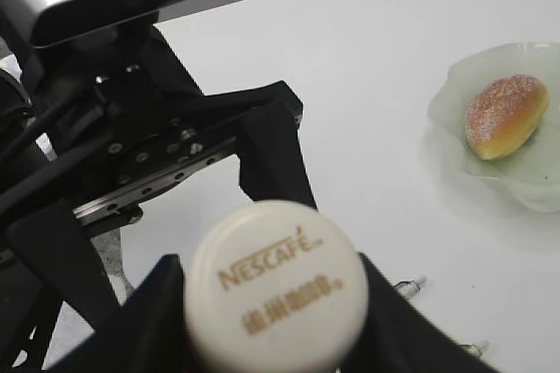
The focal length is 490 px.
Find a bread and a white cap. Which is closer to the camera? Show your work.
Bread: at (506, 117), depth ≈ 53.0 cm
White cap: at (275, 286), depth ≈ 8.5 cm
Depths: 8.5 < 53.0
Closer to the camera: white cap
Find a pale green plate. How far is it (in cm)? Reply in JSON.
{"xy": [544, 191], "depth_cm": 51.6}
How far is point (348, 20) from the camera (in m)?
0.73
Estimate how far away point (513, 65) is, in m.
0.59
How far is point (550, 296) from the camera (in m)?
0.45
